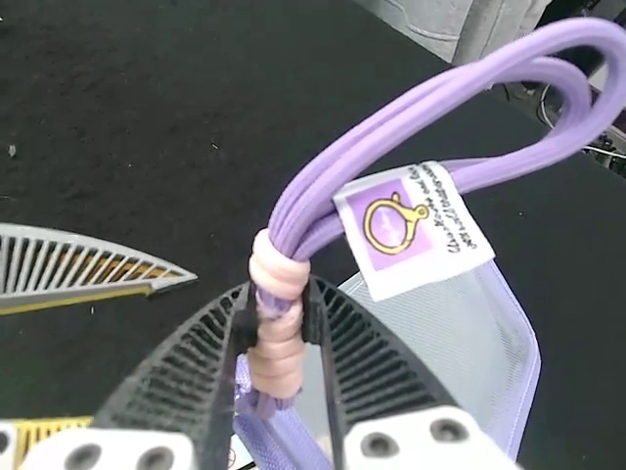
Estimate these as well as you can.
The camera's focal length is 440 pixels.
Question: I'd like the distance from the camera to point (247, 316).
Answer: 0.124 m.

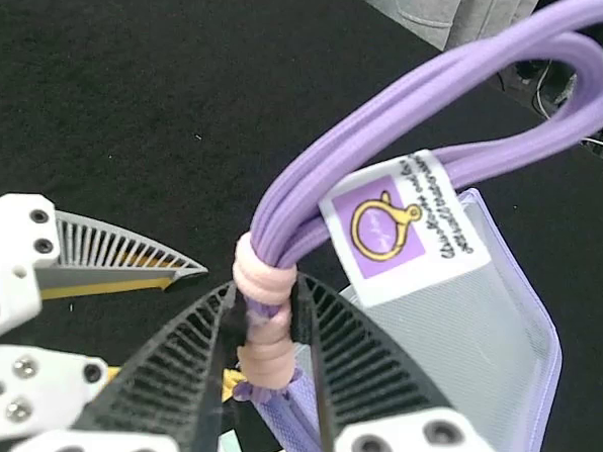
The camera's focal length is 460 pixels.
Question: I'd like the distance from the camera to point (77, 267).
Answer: 0.156 m.

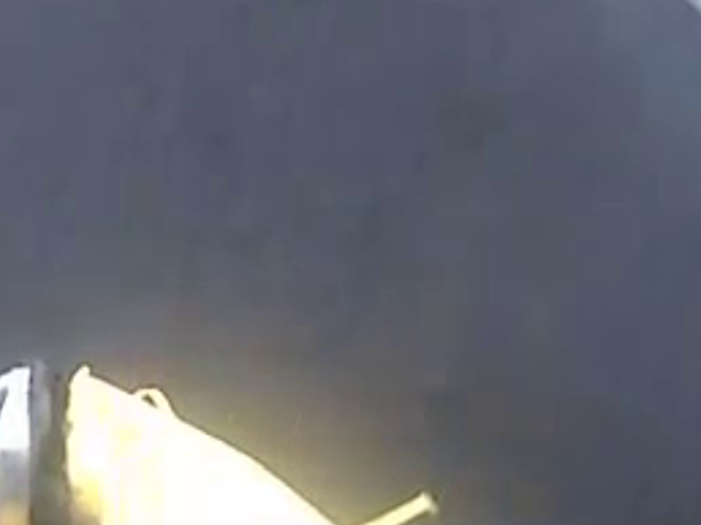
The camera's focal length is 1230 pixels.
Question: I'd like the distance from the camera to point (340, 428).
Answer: 0.236 m.

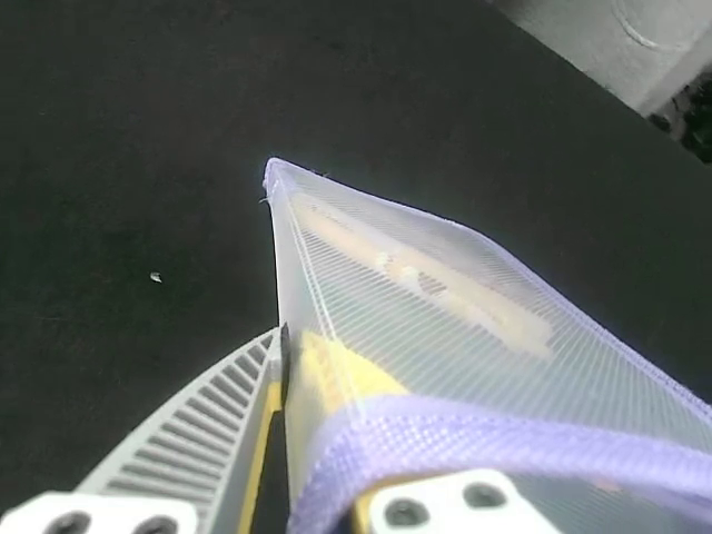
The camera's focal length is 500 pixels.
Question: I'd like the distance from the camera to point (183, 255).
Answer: 0.265 m.

